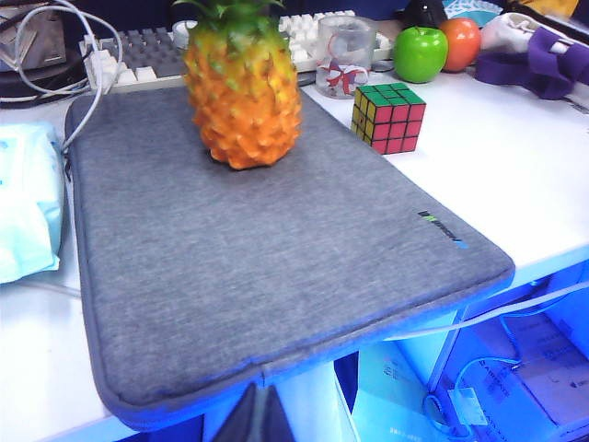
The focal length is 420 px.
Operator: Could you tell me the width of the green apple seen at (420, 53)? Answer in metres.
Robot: 0.077
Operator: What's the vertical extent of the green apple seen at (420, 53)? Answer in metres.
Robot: 0.068
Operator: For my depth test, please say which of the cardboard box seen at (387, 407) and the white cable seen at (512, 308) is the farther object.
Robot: cardboard box
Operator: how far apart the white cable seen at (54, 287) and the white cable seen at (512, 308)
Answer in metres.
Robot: 0.362
